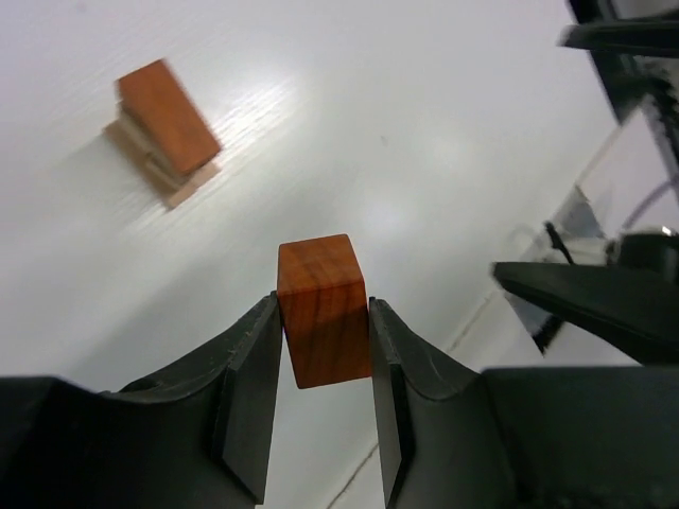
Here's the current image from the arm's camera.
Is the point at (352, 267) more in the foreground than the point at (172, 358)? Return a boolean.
true
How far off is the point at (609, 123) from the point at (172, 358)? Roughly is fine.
0.67m
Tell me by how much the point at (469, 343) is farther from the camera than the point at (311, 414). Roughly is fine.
0.09m
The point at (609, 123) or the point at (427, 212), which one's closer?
the point at (427, 212)
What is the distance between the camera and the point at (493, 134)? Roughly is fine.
0.50m
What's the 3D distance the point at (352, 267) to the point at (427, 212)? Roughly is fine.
0.33m
